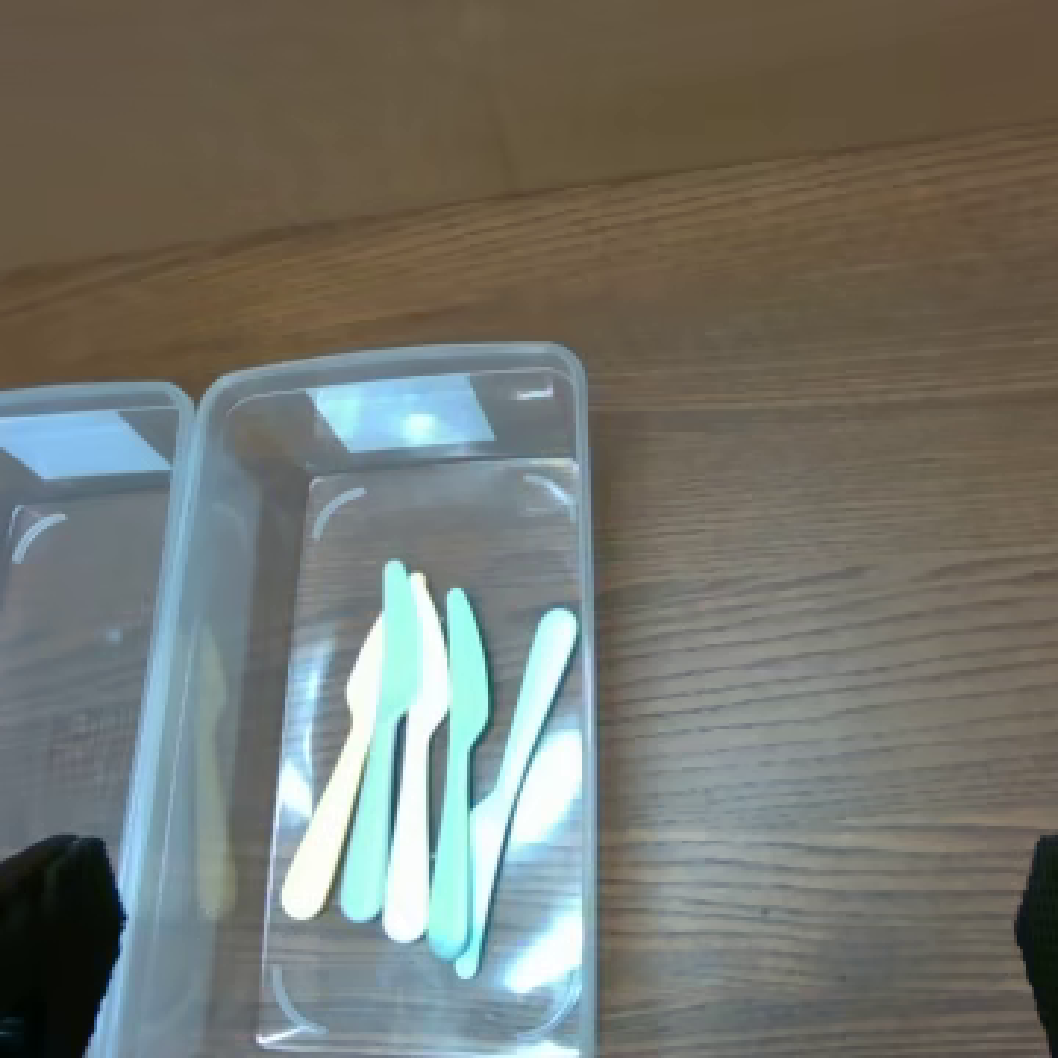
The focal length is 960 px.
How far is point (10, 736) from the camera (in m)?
0.517
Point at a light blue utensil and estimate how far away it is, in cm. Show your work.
Location: (365, 862)
Edges: (360, 922), (408, 584)
Span in pixels = sqrt((408 - 360)**2 + (922 - 584)**2) = 341 px
Real span ~ 16.4 cm
Depth = focal length * real span / span in pixels = 960 * 16.4 / 341 = 46.2 cm
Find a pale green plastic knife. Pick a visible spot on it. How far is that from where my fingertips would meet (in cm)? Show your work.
Where the fingertips would meet: pixel (553, 875), depth ~ 9.5 cm
Pale green plastic knife: pixel (468, 686), depth ~ 47.4 cm
Forward = object depth - fingertip depth = 47.4 - 9.5 = 37.9 cm
Right of the fingertips ~ -4.3 cm
Down from the fingertips ~ 4.5 cm
Straight-line distance = sqrt(forward**2 + right**2 + down**2) = sqrt(37.9**2 + (-4.3)**2 + 4.5**2) = 38.4 cm
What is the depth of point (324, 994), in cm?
44.0
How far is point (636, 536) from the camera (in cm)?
49.5
